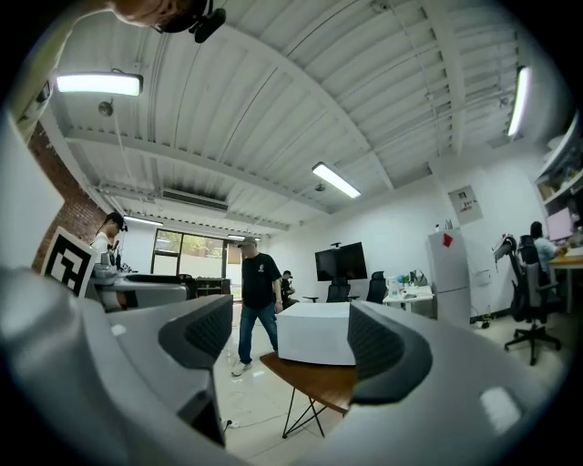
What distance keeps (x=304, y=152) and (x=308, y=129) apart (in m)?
0.440

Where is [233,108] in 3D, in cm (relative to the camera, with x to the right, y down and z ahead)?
(-75.8, -148.5, 140.4)

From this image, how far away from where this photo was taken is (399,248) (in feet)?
8.703

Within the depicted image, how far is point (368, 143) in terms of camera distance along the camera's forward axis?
2.004m

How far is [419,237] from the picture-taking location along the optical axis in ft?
7.877

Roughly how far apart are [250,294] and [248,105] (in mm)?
2298

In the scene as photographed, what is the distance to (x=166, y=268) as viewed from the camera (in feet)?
11.262

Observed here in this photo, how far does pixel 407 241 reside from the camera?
2557 millimetres

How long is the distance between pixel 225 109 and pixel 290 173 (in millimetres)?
1614

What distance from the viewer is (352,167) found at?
2.542 metres

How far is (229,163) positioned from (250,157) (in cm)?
44.4

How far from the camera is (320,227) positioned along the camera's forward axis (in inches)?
168.29

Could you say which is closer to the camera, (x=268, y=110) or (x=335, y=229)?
(x=268, y=110)

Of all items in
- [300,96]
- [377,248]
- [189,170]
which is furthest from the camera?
[377,248]

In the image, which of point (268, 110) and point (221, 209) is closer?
point (268, 110)

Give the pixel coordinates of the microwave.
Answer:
(313, 332)

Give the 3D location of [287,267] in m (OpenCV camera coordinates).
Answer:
(-0.165, 1.557, 4.711)

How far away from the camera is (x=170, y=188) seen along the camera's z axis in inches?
104.66
